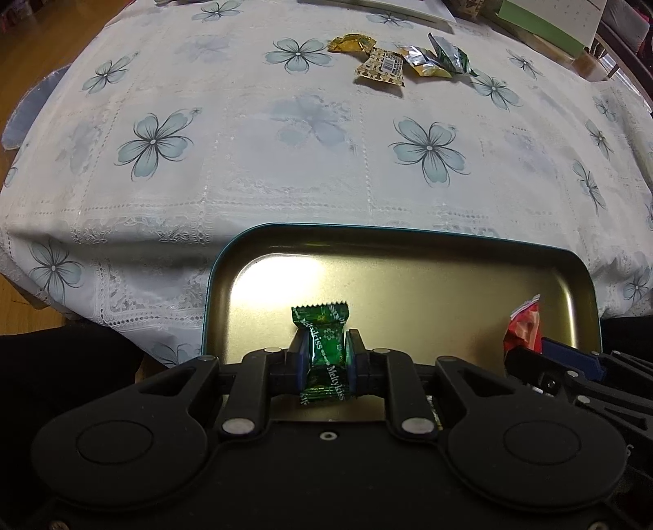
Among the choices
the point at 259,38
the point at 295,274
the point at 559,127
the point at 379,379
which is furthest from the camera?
the point at 559,127

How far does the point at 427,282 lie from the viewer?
0.21 meters

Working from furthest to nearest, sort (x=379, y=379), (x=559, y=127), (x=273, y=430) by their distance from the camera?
(x=559, y=127)
(x=379, y=379)
(x=273, y=430)

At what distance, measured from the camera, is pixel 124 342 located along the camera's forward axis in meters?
0.25

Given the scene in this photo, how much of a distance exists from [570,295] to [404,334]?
0.18 meters

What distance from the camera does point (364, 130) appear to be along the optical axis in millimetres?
254

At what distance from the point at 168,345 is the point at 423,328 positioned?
0.22 metres

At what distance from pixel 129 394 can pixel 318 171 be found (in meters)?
0.21

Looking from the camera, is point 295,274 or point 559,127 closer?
point 295,274

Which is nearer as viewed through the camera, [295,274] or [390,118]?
[295,274]

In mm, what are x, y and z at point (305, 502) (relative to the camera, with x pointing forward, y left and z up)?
(40, 4, -40)

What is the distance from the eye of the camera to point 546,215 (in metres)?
0.26

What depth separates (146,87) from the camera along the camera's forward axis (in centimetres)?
24.7

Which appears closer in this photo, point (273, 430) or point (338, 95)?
point (273, 430)

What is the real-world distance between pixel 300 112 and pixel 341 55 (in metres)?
0.12

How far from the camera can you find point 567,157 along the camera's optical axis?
0.29m

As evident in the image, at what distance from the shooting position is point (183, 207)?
0.21m

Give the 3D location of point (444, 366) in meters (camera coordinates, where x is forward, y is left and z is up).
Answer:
(0.093, -0.038, -0.034)

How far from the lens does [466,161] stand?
0.852ft

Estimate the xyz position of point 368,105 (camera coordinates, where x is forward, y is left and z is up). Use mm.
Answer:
(265, -37, 155)

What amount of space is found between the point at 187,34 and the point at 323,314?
0.40m

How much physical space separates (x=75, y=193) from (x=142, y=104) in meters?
0.11

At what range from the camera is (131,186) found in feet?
0.69
